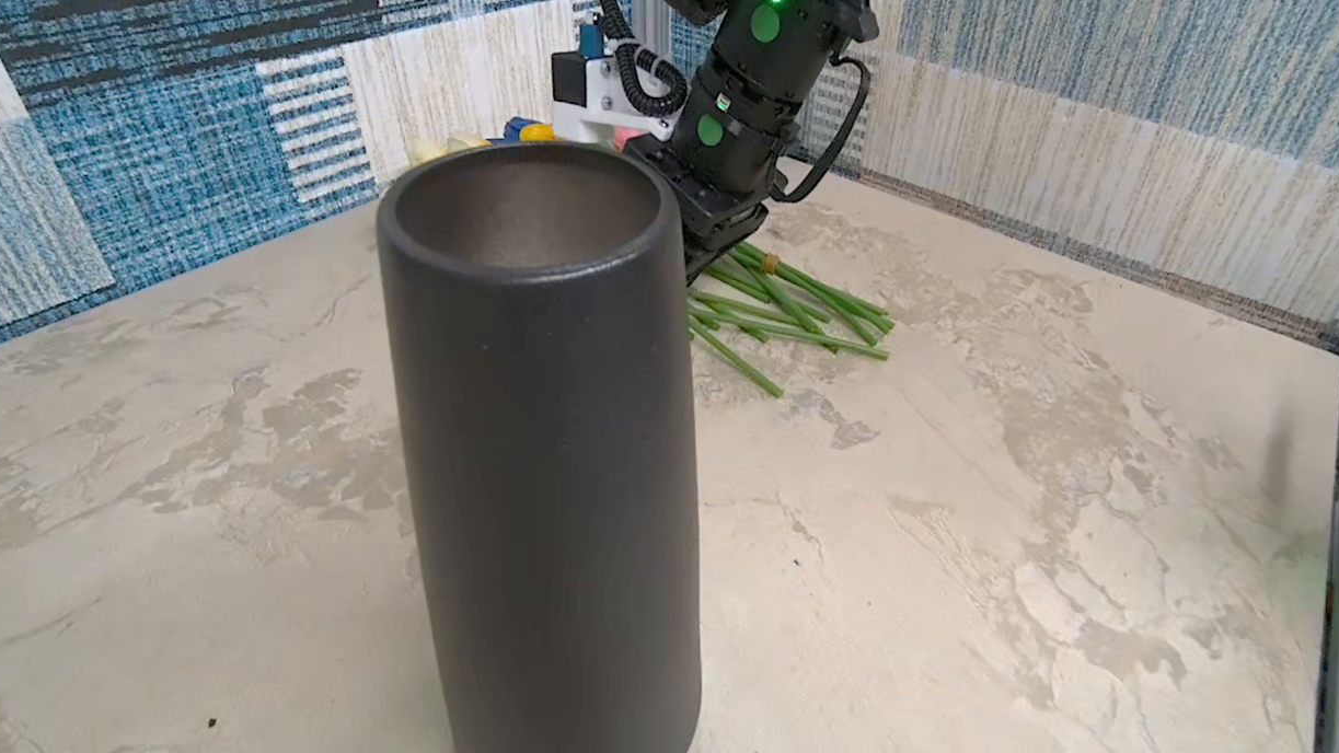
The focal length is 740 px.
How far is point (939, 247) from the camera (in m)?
0.638
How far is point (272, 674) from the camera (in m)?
0.312
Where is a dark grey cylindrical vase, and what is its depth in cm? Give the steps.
Pixel: (528, 240)
Edge pixels: (412, 499), (694, 471)
Span in pixels = √((694 − 412)² + (499 − 471)²) = 283 px
Real span ≈ 7.3 cm
Depth = focal length × real span / span in pixels = 740 × 7.3 / 283 = 19.1 cm
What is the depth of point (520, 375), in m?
0.159
